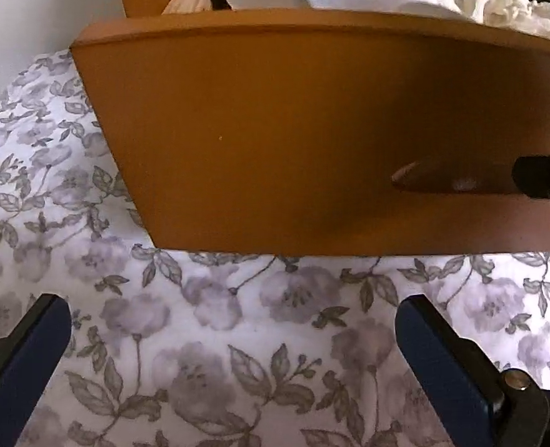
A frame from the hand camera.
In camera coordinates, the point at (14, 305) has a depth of 337 mm.
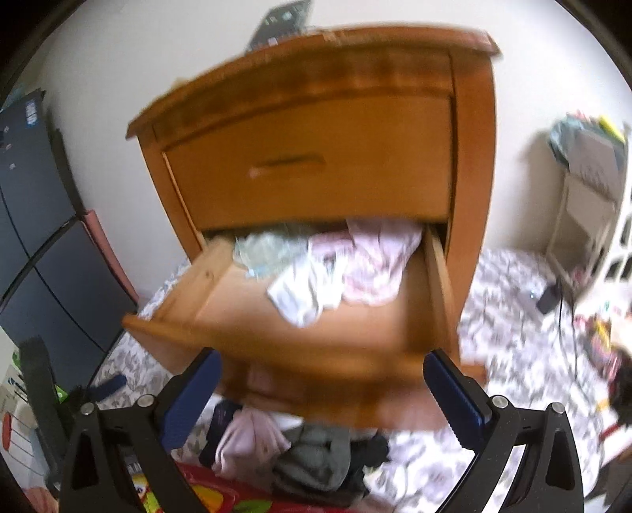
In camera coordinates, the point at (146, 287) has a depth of 1379 mm.
